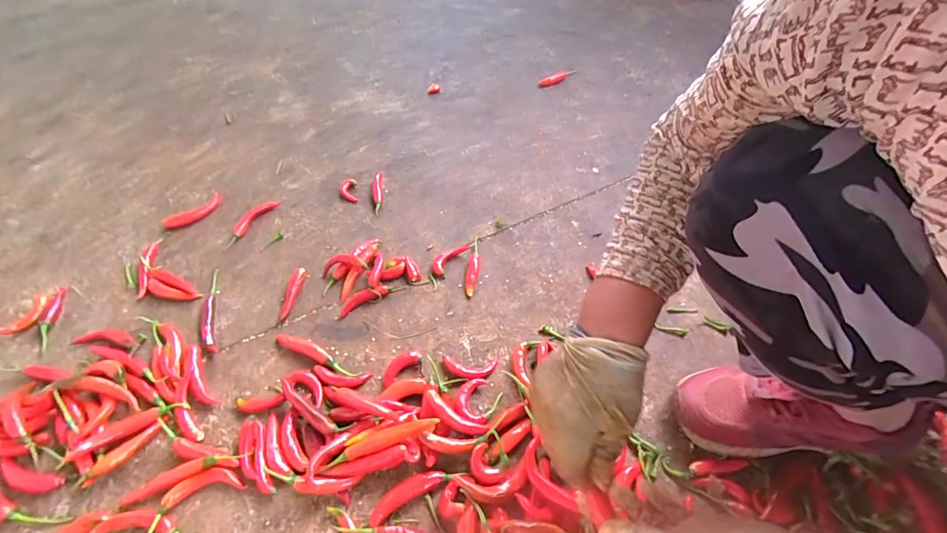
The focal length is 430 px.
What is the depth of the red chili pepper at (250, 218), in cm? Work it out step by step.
Edges: (229, 244), (279, 201)
True size ≈ 11.0 cm
Size in the image = √((279 − 229)² + (244 − 201)²) = 66 px
Distance from the camera = focal length × true size / size in the image = 430 × 11.0 / 66 = 71.7 cm
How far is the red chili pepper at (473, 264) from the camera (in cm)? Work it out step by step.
Edges: (478, 238), (466, 297)
True size ≈ 9.1 cm
Size in the image = √((478 − 466)² + (297 − 238)²) = 60 px
Distance from the camera = focal length × true size / size in the image = 430 × 9.1 / 60 = 65.2 cm
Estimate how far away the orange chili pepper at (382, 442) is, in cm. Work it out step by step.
Edges: (332, 461), (439, 422)
True size ≈ 12.6 cm
Size in the image = √((439 − 332)² + (461 − 422)²) = 114 px
Distance from the camera = focal length × true size / size in the image = 430 × 12.6 / 114 = 47.5 cm
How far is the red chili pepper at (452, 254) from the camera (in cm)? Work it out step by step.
Edges: (469, 243), (436, 277)
True size ≈ 7.4 cm
Size in the image = √((469 − 436)² + (277 − 243)²) = 47 px
Distance from the camera = focal length × true size / size in the image = 430 × 7.4 / 47 = 67.7 cm
